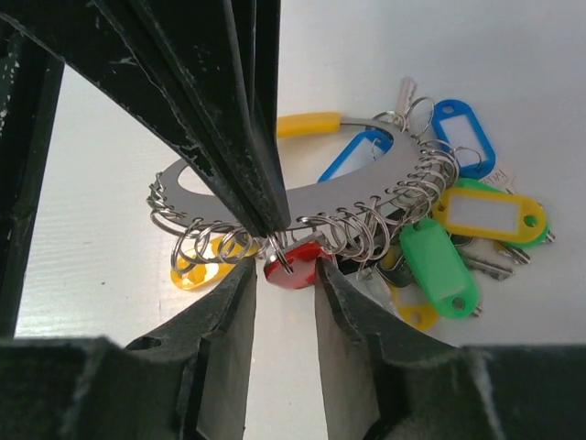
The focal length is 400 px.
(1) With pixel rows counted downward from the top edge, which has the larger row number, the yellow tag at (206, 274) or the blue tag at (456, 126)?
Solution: the yellow tag
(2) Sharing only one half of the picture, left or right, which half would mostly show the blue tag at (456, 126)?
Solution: right
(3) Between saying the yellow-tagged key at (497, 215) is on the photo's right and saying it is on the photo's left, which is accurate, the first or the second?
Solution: the first
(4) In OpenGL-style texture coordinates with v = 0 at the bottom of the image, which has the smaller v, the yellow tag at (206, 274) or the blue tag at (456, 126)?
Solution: the yellow tag
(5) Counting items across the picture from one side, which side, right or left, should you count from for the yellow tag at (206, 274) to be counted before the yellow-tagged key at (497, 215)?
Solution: left
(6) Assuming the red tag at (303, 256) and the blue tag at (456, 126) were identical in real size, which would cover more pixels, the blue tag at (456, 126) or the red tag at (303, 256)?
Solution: the red tag
